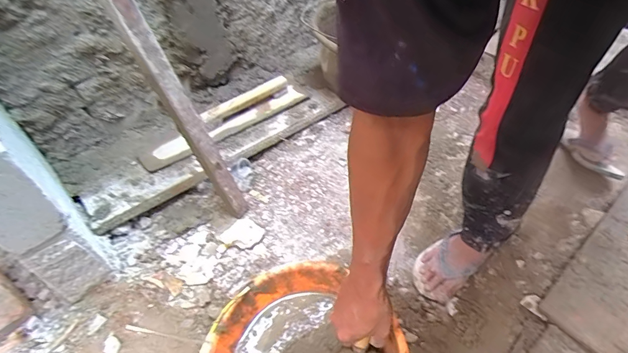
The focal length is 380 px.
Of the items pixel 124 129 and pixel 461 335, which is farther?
pixel 124 129

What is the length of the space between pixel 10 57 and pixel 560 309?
126.7cm

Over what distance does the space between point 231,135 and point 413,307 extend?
643 millimetres

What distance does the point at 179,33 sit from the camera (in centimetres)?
107.5

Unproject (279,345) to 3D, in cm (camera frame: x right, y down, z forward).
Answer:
(-5.7, 27.9, 62.2)

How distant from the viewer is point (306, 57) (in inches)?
50.78

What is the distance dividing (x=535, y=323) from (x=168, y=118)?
1.12 meters

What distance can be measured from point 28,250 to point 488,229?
0.84 m

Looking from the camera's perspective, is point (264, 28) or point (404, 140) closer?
point (404, 140)

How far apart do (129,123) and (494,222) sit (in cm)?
100.4

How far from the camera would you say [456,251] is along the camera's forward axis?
0.84 metres

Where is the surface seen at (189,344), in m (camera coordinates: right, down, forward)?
(-0.244, 0.331, 0.744)

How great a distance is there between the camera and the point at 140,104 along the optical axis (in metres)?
1.10

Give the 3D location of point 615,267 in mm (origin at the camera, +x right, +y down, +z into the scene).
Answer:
(611, 184, 764)

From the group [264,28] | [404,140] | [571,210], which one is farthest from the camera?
[264,28]

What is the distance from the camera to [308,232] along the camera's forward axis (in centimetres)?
92.5

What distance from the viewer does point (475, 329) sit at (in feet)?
2.45

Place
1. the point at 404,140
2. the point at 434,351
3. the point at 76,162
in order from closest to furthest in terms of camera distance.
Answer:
the point at 404,140
the point at 434,351
the point at 76,162

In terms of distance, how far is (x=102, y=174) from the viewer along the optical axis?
39.54 inches

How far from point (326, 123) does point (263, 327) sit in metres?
0.69

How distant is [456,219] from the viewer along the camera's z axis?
3.103ft

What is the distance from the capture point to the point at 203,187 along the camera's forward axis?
39.69 inches

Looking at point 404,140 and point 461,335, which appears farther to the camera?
point 461,335
